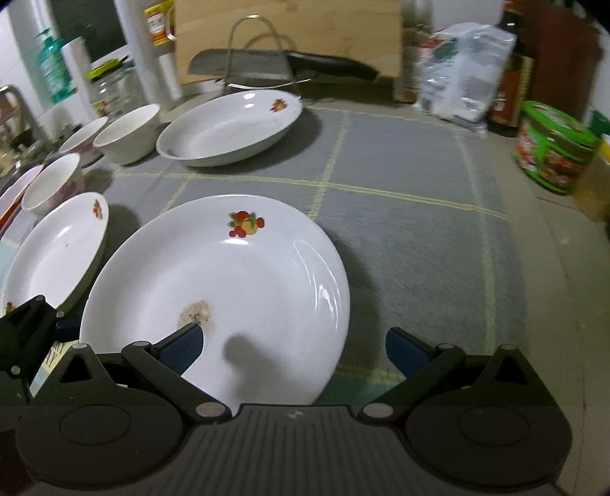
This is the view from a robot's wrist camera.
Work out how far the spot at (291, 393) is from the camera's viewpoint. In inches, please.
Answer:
5.3 in
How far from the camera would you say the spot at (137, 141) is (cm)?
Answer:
30.9 cm
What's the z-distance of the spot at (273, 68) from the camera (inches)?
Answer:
13.1 in
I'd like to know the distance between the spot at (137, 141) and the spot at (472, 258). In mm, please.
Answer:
396 mm
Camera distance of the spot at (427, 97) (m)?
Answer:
0.308 m
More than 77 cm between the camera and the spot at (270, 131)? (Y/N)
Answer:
N
